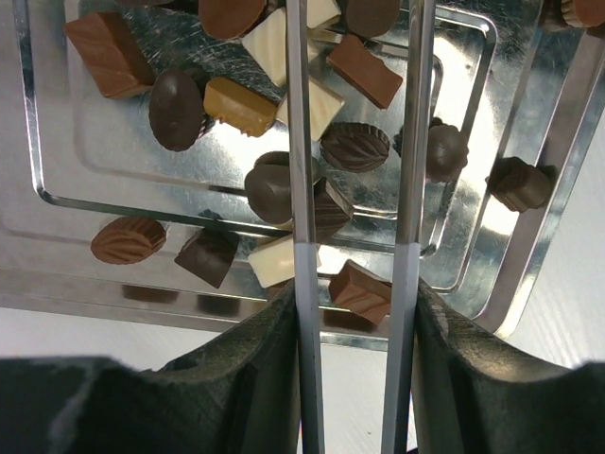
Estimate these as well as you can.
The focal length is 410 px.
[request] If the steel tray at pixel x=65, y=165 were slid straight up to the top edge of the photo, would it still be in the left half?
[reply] Yes
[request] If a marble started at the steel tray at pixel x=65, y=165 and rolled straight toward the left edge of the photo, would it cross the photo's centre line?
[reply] No
